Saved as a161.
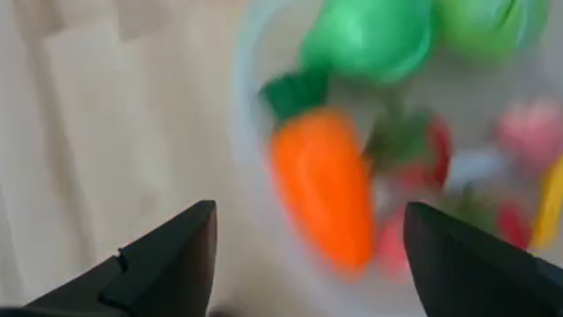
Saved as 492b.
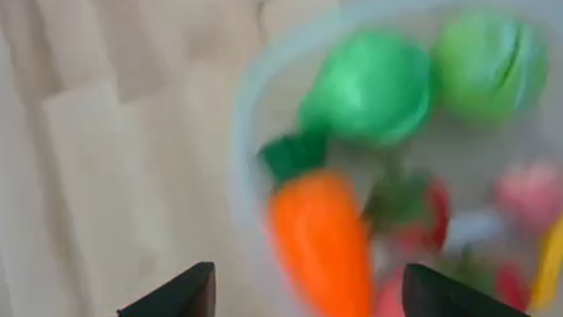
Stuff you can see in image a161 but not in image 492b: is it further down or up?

down

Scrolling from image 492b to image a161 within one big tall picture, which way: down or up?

down

